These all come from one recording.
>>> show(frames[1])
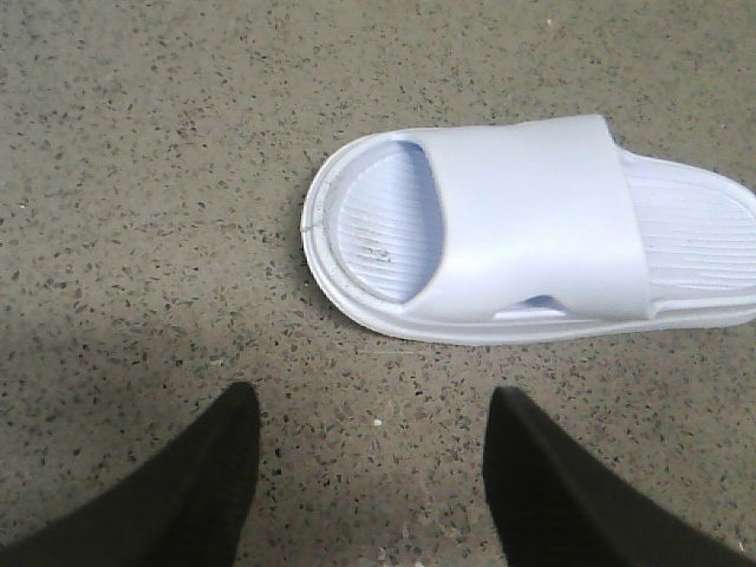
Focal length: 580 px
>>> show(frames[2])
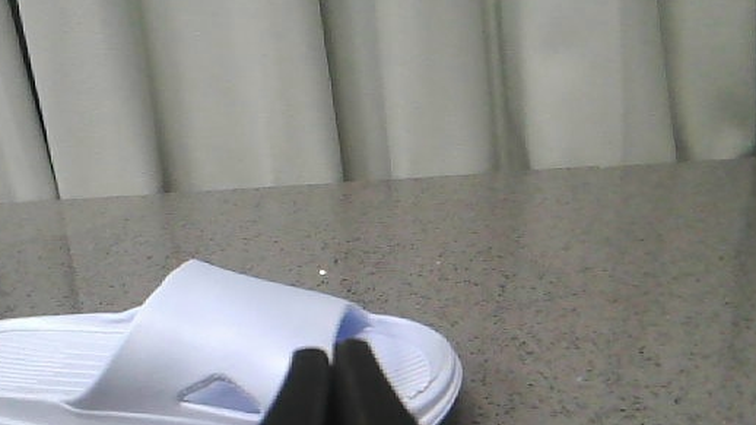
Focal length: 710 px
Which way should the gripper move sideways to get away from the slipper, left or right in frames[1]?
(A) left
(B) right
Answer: A
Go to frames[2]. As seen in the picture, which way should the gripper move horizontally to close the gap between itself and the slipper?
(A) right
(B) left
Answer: B
